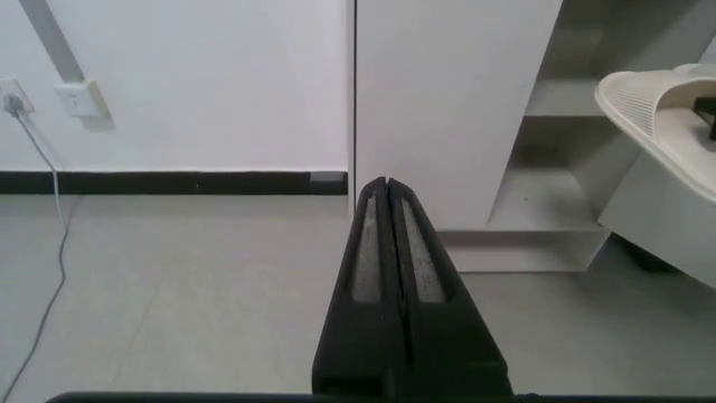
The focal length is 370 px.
range to the spot at column 396, row 140 = 0.599 m
range offset the spot at column 329, row 178 behind the spot at column 624, row 235 = 0.280 m
the spot at column 415, row 62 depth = 0.517 m
sensor-to-spot at column 384, row 125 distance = 0.582 m
